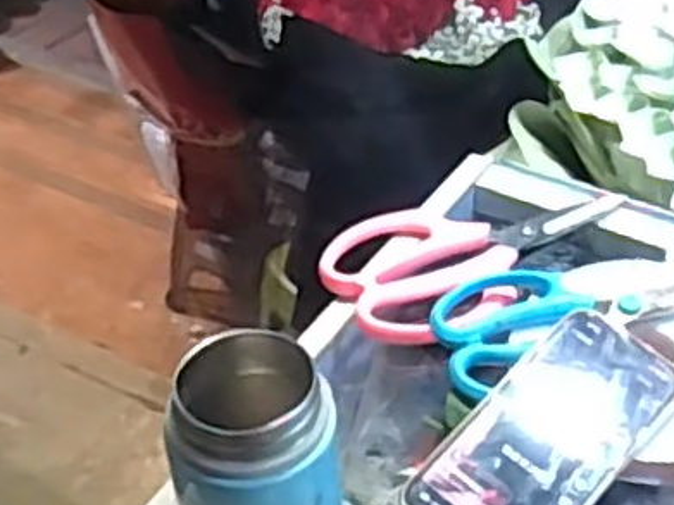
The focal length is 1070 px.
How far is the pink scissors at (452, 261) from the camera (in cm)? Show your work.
Opposite edges: (398, 346), (605, 194)
True size across the view ≈ 15.9 cm
Size in the image = sqrt((605 - 398)^2 + (346 - 194)^2) = 257 px
Depth = focal length * true size / size in the image = 1070 * 15.9 / 257 = 66.2 cm
